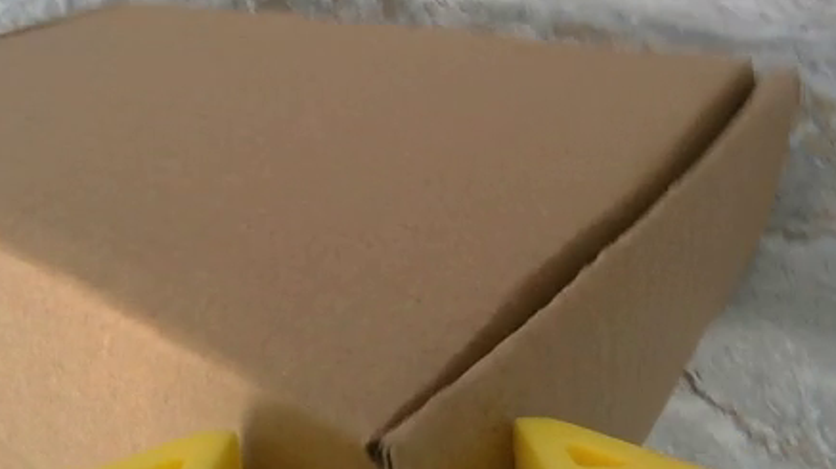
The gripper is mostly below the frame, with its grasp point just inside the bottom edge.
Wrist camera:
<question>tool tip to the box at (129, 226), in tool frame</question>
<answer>4.2cm to the left, 0.8cm up, 4.6cm forward</answer>
